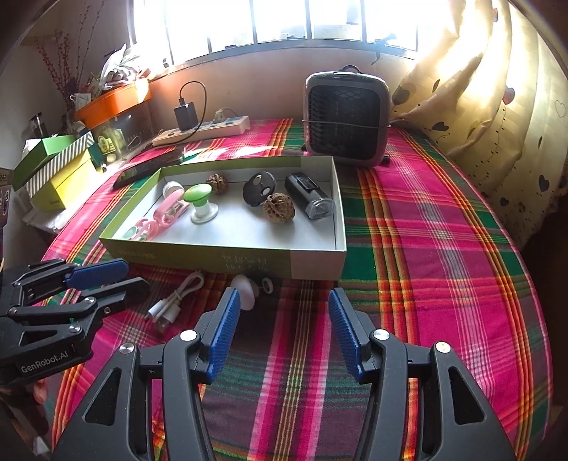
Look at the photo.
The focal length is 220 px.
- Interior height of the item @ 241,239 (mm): 35
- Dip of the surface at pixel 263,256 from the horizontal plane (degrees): 88
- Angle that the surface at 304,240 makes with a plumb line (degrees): 89
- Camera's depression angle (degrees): 44
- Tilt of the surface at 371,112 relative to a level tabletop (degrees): 83
